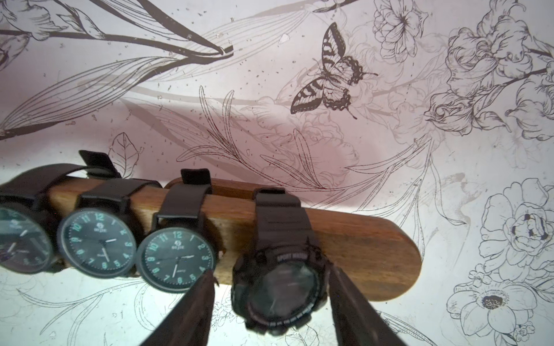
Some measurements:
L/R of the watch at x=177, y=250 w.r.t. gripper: left
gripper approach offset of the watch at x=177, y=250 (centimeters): 1.0
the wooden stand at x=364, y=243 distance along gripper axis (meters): 0.017
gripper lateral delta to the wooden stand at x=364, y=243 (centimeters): right 5.1
